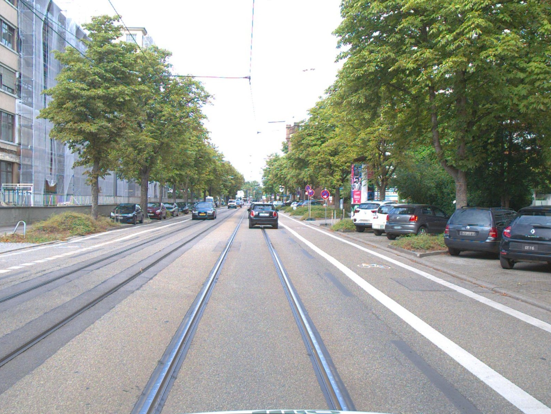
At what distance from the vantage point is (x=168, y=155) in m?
47.5

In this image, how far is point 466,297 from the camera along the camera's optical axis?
9429mm

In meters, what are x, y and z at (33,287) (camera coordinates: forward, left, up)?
(9.70, 4.24, -1.35)

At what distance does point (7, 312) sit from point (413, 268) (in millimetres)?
9204

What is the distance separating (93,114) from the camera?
30124mm

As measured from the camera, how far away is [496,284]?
1084 centimetres

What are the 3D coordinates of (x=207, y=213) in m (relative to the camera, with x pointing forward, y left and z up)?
(46.74, 5.76, -0.51)

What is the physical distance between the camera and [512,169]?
25790mm

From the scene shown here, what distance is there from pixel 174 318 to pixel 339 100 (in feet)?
56.5

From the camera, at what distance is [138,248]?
58.4 feet

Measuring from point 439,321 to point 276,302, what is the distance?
94.2 inches

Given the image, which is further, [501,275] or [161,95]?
[161,95]

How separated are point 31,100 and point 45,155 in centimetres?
541

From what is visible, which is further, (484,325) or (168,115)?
(168,115)

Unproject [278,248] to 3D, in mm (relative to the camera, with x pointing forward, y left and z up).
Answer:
(18465, -107, -1304)

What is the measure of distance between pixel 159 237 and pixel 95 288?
1428cm

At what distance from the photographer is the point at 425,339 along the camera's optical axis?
647 centimetres

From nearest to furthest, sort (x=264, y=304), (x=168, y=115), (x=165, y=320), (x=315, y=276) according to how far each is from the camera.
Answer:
(x=165, y=320)
(x=264, y=304)
(x=315, y=276)
(x=168, y=115)

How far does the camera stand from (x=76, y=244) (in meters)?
20.6

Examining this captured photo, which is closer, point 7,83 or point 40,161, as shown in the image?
point 7,83

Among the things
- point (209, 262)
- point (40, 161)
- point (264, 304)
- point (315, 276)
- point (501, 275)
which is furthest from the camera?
point (40, 161)

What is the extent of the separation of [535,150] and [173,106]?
2789 cm

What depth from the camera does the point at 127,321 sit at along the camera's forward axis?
6.94 meters
